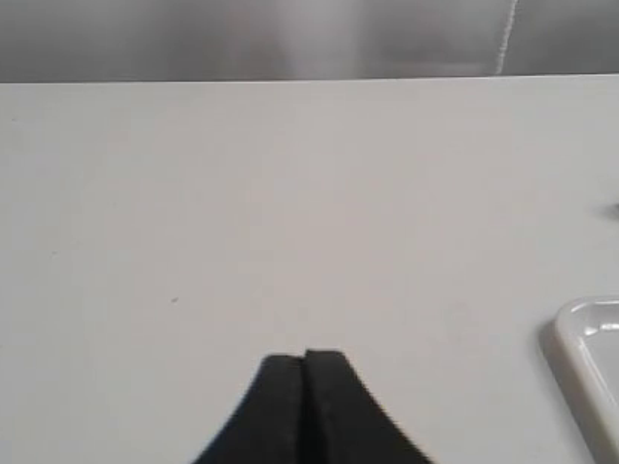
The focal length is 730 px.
### Taking depth into account, what's the distance between the point at [374, 354] and the point at [460, 118]? Answer in cm. Round it. Format: JSON
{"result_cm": 28}

### Taking depth into account, what's the distance between the point at [579, 189] and the point at [415, 414]? Answer in cm. Round it. Format: JSON
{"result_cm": 24}

### Taking depth into account, what's the distance between the point at [151, 124] and the point at [225, 213]? Answer in cm. Round it. Format: JSON
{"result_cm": 14}

### Find the distance between the point at [569, 429] and the camera. Answer in cm. Round it. Format: JSON
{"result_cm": 34}

### I want to know how far the point at [579, 189] is from the camera. Answer in cm. Round it. Format: JSON
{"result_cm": 51}

### camera to the point at [225, 213] longer than camera to the point at [415, 414]? Format: JSON
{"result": true}

### What is the depth value of the point at [374, 354]? Answer in cm. Round it. Format: JSON
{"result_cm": 37}

### Depth reading at the point at [151, 124]? Answer in cm. Round it. Format: JSON
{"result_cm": 57}

